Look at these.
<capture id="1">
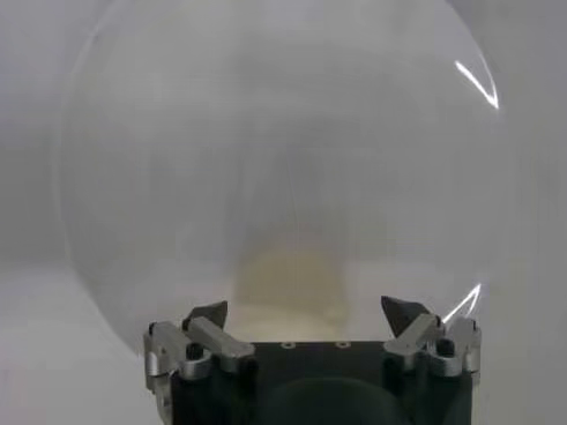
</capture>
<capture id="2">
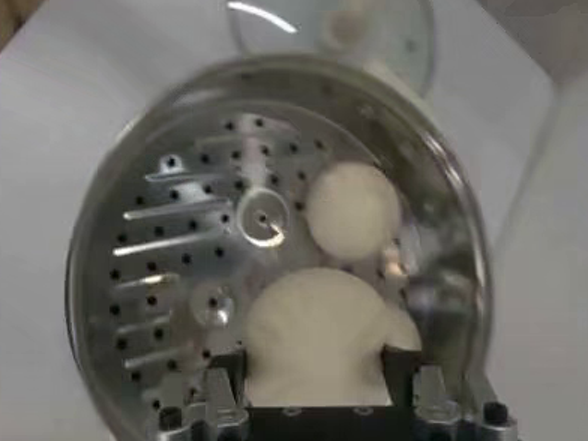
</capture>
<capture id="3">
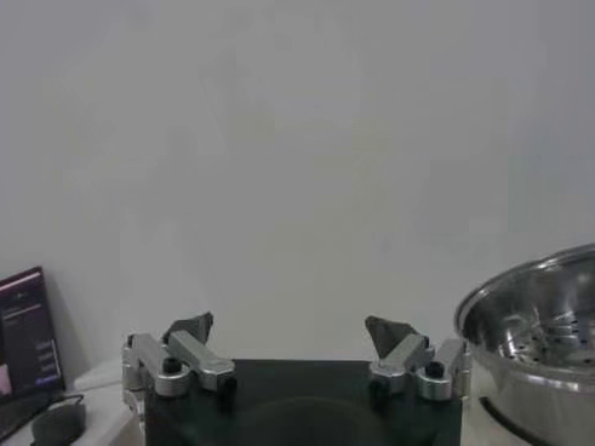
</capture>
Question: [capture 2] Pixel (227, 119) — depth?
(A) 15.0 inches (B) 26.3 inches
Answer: (A)

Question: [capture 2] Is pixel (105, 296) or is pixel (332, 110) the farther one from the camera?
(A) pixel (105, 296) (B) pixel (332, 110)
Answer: (B)

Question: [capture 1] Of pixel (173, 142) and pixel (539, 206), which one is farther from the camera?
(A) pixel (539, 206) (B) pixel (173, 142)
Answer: (A)

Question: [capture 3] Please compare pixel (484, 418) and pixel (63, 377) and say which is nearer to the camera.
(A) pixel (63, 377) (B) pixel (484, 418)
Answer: (B)

